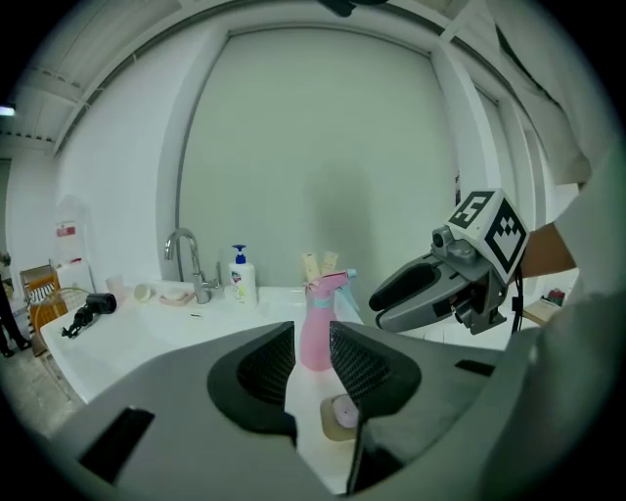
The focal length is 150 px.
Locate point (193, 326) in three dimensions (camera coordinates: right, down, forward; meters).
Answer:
(-0.400, 0.255, 0.378)

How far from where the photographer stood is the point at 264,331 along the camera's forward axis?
0.08m

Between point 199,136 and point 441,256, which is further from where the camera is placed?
point 199,136

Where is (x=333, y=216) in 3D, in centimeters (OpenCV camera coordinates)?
(8.7, -14.8, 64.4)

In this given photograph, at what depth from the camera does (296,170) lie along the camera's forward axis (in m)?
0.60

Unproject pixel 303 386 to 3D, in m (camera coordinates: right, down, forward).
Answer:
(-0.018, 0.249, 0.213)

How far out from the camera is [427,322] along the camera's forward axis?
0.11 meters

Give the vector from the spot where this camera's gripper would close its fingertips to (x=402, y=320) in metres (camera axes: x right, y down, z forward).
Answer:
(0.080, 0.016, 0.015)

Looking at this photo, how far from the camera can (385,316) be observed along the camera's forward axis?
13.7 cm

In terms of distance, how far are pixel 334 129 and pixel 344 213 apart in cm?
41.1

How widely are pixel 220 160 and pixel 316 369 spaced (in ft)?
2.79

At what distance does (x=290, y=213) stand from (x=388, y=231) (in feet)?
1.56

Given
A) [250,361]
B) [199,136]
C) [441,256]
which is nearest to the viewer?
[250,361]

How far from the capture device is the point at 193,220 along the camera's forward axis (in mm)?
593

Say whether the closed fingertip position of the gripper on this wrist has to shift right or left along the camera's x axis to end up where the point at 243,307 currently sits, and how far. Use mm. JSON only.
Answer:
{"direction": "left", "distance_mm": 233}

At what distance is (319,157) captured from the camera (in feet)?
1.96

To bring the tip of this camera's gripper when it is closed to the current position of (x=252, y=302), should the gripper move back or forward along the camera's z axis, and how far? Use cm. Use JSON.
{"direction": "forward", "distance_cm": 32.8}

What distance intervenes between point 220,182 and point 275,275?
0.50 metres

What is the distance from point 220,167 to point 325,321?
754mm

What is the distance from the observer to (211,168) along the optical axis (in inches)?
22.26

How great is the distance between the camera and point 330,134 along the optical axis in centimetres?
58.1

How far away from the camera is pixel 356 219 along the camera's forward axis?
65.5 centimetres

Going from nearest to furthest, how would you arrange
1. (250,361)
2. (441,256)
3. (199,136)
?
(250,361), (441,256), (199,136)

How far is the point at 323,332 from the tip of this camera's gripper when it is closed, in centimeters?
16.5

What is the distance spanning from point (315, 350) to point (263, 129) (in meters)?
0.84

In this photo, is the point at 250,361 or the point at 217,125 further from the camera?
the point at 217,125

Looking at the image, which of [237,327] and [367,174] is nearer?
[237,327]
